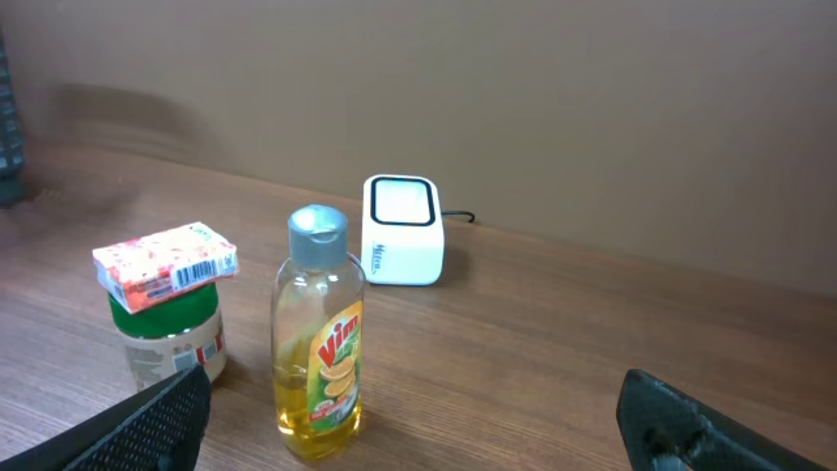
**Would the bottle at column 318, row 288 need a longer hook than the white barcode scanner to pull it in to the camera?**
No.

**Would `dist(the white barcode scanner) < dist(the bottle at column 318, row 288)` evaluate to true, with dist measured from the camera?**
No.

